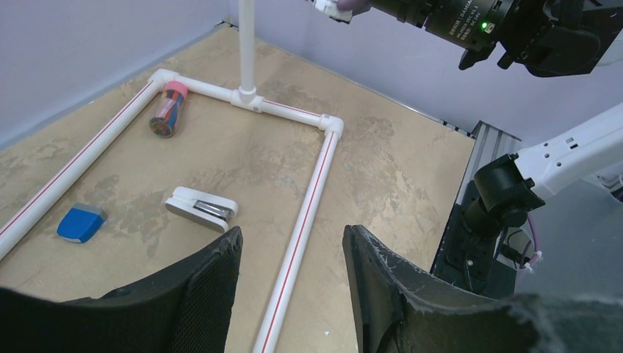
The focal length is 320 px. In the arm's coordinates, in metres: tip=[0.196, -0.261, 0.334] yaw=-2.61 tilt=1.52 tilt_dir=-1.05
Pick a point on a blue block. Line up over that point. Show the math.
Blue block: at (85, 217)
Going straight down, the gripper lands: below the image
Gap right in the image ≈ -0.288 m
Gap up in the image ≈ 0.168 m
Image right, in the arm's axes = (cos(yaw), sin(yaw)) = (cos(-2.61), sin(-2.61)) = (-0.862, -0.507)
Image up, in the arm's axes = (-sin(yaw), cos(yaw)) = (0.507, -0.862)
Move = gap right * image right + gap up * image up = -0.288 * (-0.862, -0.507) + 0.168 * (0.507, -0.862) = (0.333, 0.001) m
New position = tip + move = (0.196, -0.261) + (0.333, 0.001) = (0.529, -0.260) m
Distance to move = sqrt(0.333^2 + 0.001^2) = 0.333 m
Lined up to begin with (within 0.02 m)? 0.333 >= 0.02, so no
